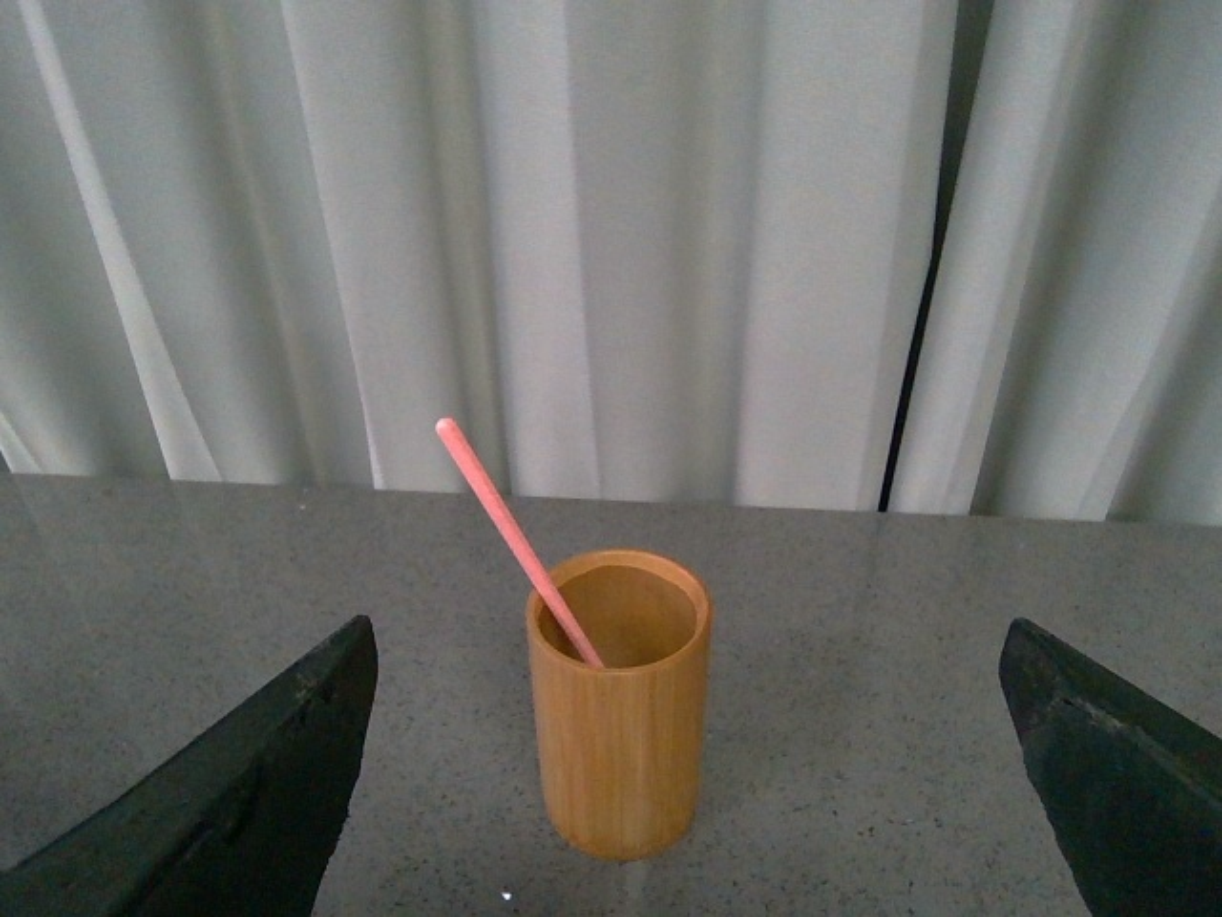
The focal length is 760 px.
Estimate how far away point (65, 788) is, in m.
0.40
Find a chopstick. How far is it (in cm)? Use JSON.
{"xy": [512, 537], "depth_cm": 32.0}
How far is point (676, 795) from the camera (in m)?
0.35
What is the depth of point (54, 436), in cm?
67.9
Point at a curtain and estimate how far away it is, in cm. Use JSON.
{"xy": [631, 230], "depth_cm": 52.1}
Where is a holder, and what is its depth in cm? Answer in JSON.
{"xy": [615, 709], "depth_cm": 30.4}
